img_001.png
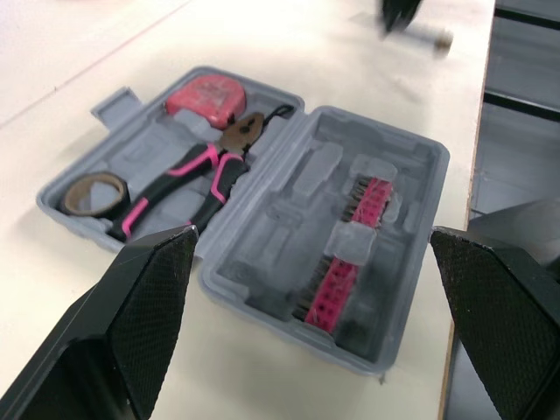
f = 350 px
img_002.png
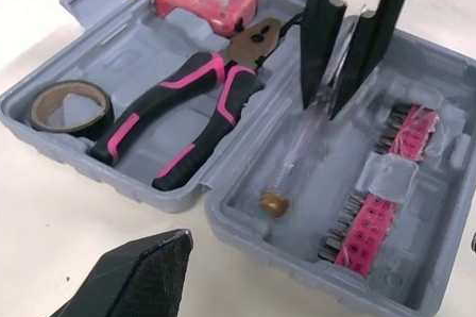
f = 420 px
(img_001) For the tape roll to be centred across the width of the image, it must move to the right.
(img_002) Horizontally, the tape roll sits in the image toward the left.
